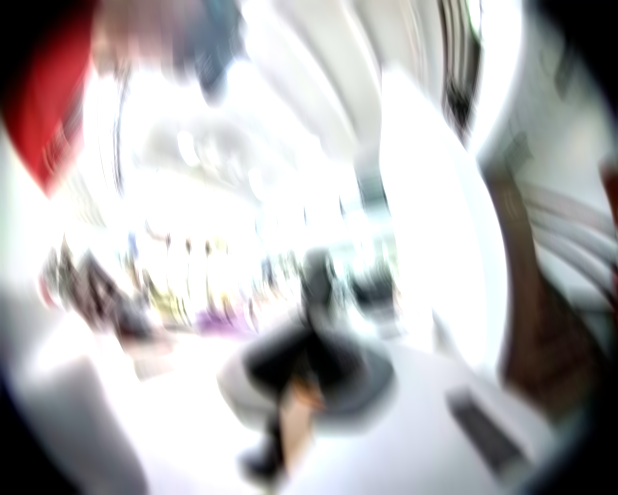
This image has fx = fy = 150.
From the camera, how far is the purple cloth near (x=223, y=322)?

0.5 ft

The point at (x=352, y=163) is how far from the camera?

15.9 ft

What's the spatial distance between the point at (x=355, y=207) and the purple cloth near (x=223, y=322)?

16.6 ft

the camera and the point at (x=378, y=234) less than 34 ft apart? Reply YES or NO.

YES

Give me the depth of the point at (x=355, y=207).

15.5 ft

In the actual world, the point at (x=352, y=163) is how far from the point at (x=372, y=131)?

4.8 ft

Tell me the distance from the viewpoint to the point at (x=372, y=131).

14.2 ft

